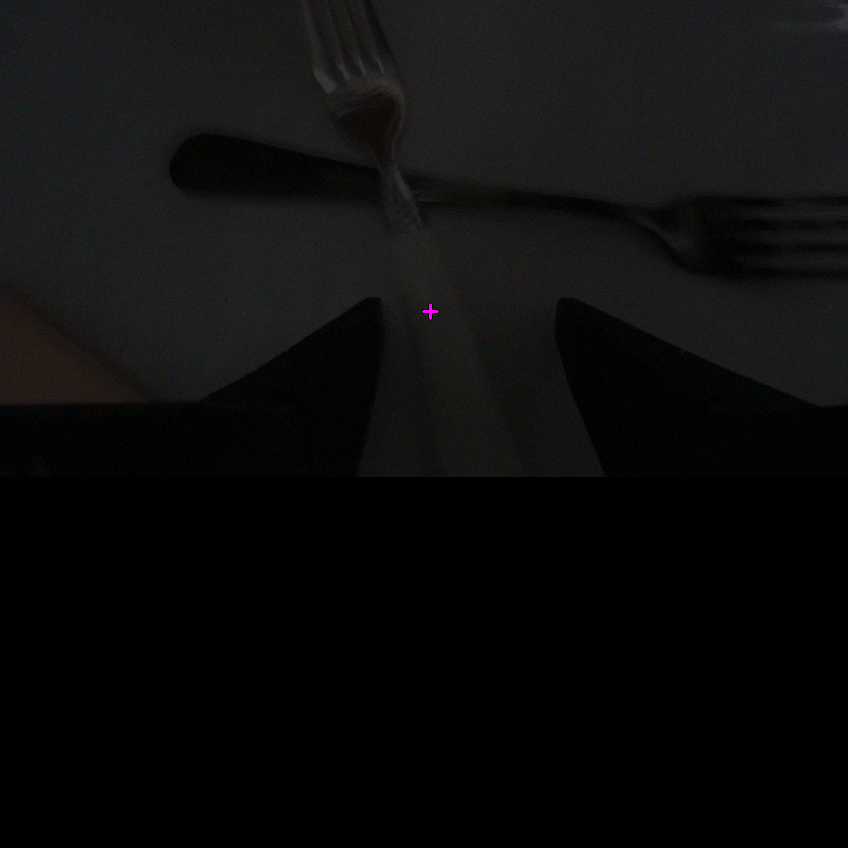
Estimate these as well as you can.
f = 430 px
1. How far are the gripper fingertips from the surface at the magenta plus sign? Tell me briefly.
approx 1.2 centimeters
